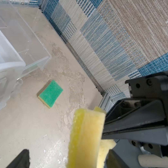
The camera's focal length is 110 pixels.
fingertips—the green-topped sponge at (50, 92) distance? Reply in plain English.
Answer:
The gap is 0.396 m.
